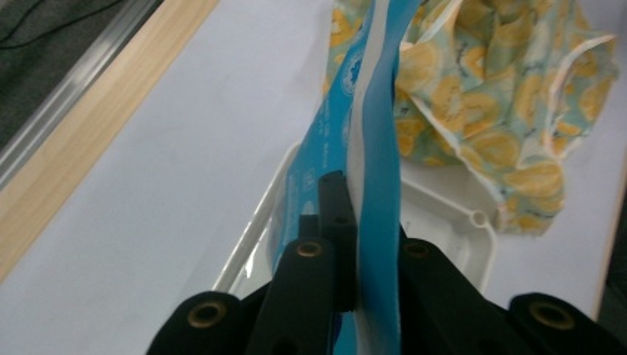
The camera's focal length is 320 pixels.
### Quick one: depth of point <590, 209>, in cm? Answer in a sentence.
The camera sees point <590, 209> at a depth of 33.9 cm.

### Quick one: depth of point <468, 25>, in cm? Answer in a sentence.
The camera sees point <468, 25> at a depth of 38.0 cm.

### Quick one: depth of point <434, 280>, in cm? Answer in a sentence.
The camera sees point <434, 280> at a depth of 6.4 cm.

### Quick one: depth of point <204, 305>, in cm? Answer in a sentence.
The camera sees point <204, 305> at a depth of 6.0 cm.

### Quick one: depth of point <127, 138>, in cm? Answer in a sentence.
The camera sees point <127, 138> at a depth of 32.7 cm.

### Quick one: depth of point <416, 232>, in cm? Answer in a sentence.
The camera sees point <416, 232> at a depth of 31.9 cm.

